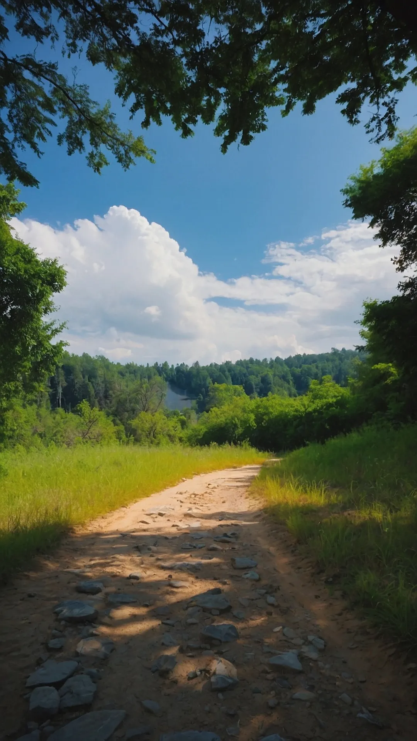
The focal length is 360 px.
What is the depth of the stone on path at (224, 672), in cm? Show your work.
Edge pixels: (222, 658), (222, 691)
Physical span ≈ 21.8 cm
Apparent span = 691 - 658 = 33 px
Depth = focal length · physical span / apparent span = 360 · 21.8 / 33 = 237.8 cm
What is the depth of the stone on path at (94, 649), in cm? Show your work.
Edge pixels: (77, 644), (113, 650)
Physical span ≈ 27.0 cm
Apparent span = √((113 - 77)² + (650 - 644)²) = 36 px
Depth = focal length · physical span / apparent span = 360 · 27.0 / 36 = 270.0 cm
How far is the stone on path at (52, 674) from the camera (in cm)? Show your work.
Edge pixels: (26, 686), (78, 663)
Physical span ≈ 37.3 cm
Apparent span = √((78 - 26)² + (686 - 663)²) = 57 px
Depth = focal length · physical span / apparent span = 360 · 37.3 / 57 = 235.6 cm
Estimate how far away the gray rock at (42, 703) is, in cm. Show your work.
Edge pixels: (43, 686), (43, 720)
Physical span ≈ 19.8 cm
Apparent span = 720 - 686 = 34 px
Depth = focal length · physical span / apparent span = 360 · 19.8 / 34 = 209.6 cm
